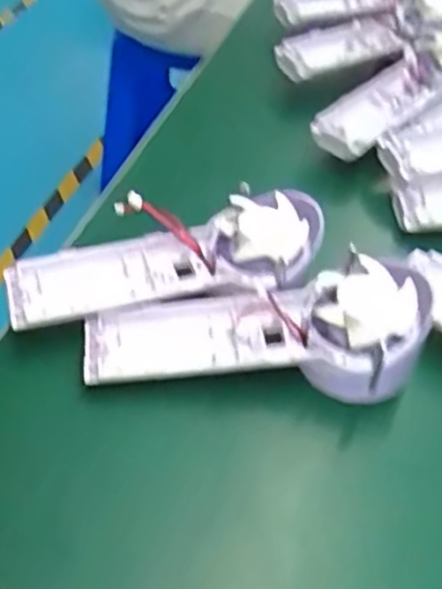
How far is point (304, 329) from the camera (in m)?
0.34
